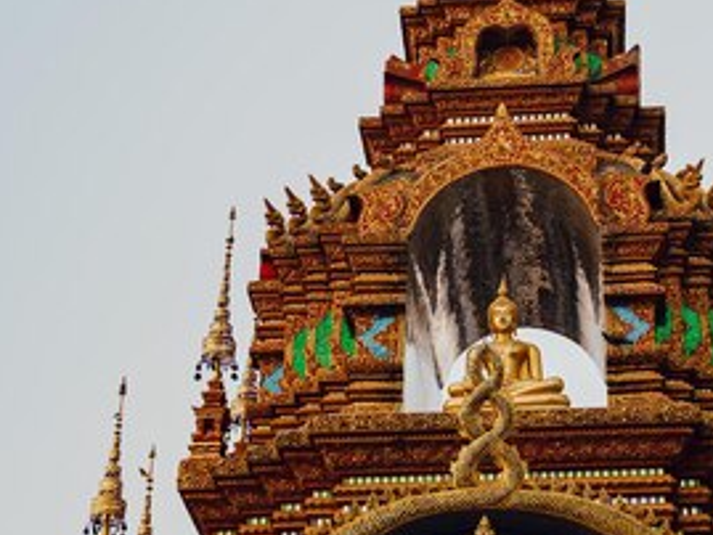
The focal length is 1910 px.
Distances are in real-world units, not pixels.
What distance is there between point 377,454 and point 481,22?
5.19 meters

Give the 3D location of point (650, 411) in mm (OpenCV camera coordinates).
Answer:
(1909, 941, 12355)

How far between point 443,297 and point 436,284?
0.34 meters

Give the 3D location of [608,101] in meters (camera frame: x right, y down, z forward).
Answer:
(2.16, -1.42, 16.26)

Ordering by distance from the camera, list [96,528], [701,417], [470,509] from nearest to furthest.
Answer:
1. [470,509]
2. [701,417]
3. [96,528]

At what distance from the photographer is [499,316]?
46.1ft

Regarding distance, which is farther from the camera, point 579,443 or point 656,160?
point 656,160

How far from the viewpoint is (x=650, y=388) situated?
13498mm

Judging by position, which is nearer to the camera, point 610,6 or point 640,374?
point 640,374

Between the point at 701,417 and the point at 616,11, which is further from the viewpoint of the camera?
the point at 616,11

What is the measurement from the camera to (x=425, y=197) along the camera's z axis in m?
14.9

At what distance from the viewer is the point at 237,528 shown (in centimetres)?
1418

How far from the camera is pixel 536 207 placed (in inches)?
617

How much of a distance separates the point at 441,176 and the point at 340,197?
0.97 m

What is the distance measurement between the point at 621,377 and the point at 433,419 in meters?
1.61

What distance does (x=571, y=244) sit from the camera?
15913 millimetres

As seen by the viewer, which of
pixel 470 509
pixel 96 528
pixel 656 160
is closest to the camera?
pixel 470 509

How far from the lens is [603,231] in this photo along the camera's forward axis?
14.3 m

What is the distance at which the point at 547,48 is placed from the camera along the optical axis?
16.4m

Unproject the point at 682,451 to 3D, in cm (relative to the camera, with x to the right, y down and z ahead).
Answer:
(213, 121, 1246)

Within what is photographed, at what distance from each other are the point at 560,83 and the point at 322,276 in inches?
106

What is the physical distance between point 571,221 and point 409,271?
158 centimetres

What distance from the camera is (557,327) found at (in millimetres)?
16928
